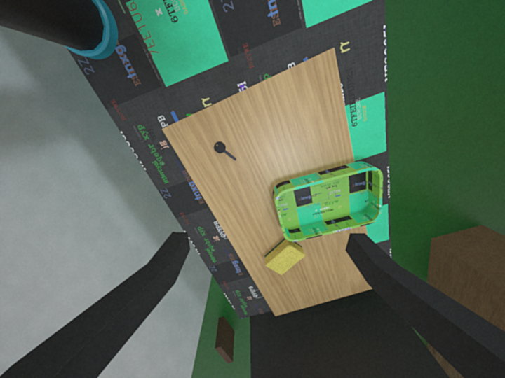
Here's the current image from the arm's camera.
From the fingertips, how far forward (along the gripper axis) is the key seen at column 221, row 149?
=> 29.2 centimeters.
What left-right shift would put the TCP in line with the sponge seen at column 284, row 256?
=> Right: 7.3 centimeters.
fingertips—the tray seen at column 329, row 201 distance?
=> 37.3 centimeters.
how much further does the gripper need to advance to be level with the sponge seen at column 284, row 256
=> 26.9 centimeters.
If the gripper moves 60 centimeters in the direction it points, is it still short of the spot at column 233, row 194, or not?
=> No.
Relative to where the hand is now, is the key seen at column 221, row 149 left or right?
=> Left.
